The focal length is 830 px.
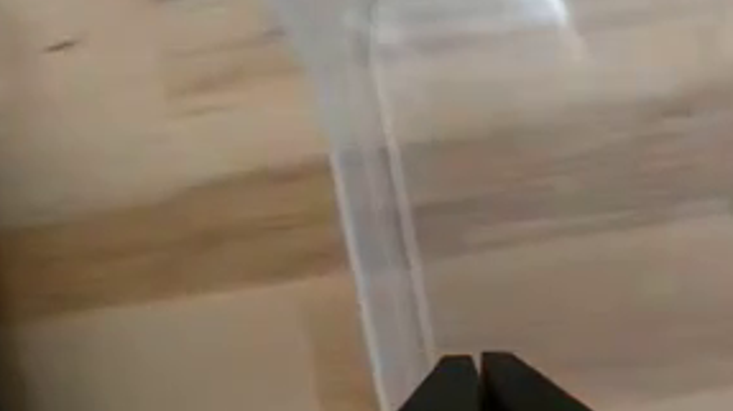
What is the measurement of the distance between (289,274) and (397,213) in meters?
0.031

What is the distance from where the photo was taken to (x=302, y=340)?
8.26 inches

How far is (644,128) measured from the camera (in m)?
0.198

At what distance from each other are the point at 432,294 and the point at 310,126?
0.169ft

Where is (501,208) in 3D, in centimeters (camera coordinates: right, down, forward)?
(3.3, 0.1, 20.3)

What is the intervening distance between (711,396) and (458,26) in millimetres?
112

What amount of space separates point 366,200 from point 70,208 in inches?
2.94

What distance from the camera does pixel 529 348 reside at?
206 millimetres

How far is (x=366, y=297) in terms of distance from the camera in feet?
0.681

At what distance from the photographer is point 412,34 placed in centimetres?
20.0

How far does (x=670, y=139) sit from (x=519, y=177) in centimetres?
3.7

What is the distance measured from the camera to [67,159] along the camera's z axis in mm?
209

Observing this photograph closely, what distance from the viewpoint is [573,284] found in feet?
0.667

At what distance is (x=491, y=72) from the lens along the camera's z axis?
19.9 centimetres

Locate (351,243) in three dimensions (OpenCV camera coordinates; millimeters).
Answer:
(-4, 10, 206)

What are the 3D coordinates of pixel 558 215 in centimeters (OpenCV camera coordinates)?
(4.7, 0.3, 20.2)

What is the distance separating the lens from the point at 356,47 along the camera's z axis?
20.1 cm

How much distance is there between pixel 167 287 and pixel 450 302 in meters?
0.072
